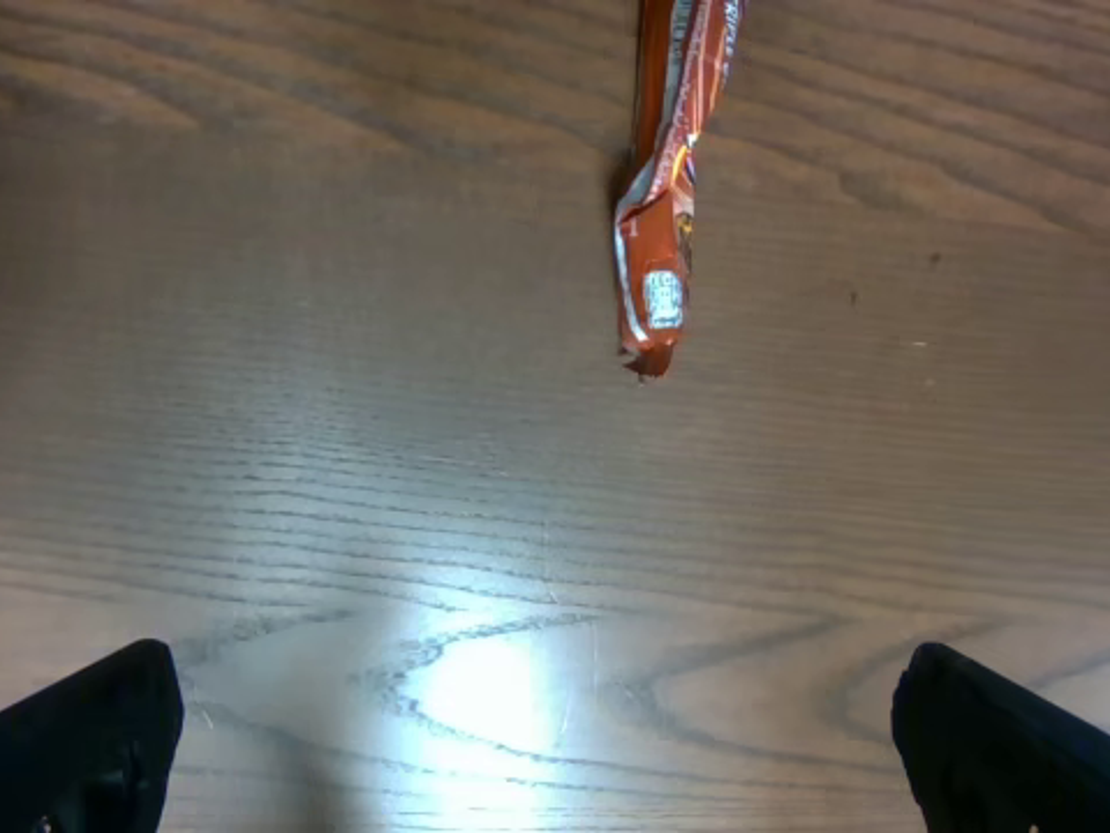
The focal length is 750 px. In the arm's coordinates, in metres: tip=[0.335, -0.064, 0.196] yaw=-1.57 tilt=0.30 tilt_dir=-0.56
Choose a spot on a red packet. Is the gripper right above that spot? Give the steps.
Red packet: at (685, 54)
Where the gripper would land: (448, 399)
Gap right in the picture ≈ 0.079 m
Gap up in the picture ≈ 0.122 m
Picture right, in the arm's axes = (cos(yaw), sin(yaw)) = (cos(-1.57), sin(-1.57)) = (0.001, -1.000)
Picture up, in the arm's axes = (-sin(yaw), cos(yaw)) = (1.000, 0.001)
Move = gap right * picture right + gap up * picture up = 0.079 * (0.001, -1.000) + 0.122 * (1.000, 0.001) = (0.122, -0.079) m
Goal = tip + move = (0.335, -0.064) + (0.122, -0.079) = (0.457, -0.143) m
Length of the move = sqrt(0.122^2 + (-0.079)^2) = 0.145 m
Lined up (within 0.02 m)? 0.145 >= 0.02, so no
